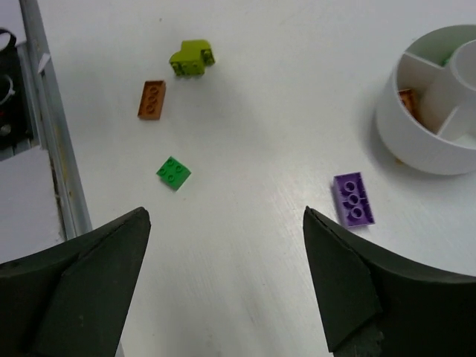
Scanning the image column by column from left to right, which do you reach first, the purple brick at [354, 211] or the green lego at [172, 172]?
The green lego
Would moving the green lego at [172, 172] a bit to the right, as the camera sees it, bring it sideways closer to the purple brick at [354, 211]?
Yes
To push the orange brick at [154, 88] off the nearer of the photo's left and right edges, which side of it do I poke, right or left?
Right
